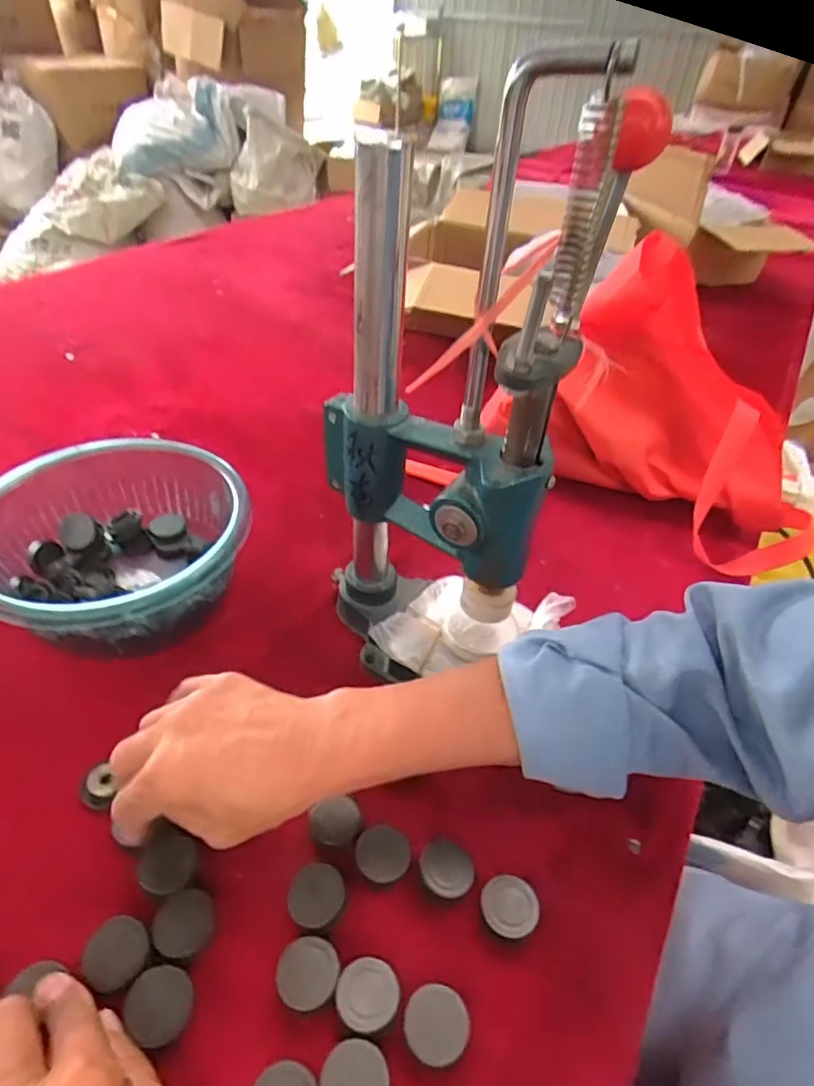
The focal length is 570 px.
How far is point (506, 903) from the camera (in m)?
0.33
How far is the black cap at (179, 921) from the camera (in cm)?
32.1
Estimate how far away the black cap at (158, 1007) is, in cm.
29.6
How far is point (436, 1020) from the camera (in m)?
0.29
